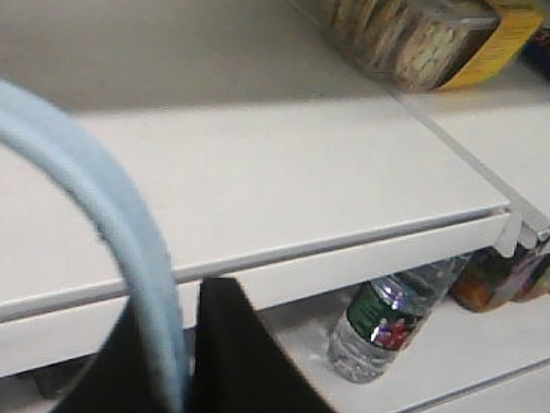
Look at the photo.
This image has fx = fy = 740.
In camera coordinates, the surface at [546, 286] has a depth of 92 centimetres.
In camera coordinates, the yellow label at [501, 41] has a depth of 67 centimetres.
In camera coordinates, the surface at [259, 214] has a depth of 45 centimetres.
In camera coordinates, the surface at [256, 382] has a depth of 9 centimetres.
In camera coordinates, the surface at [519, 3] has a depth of 67 centimetres.
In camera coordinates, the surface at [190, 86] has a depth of 53 centimetres.
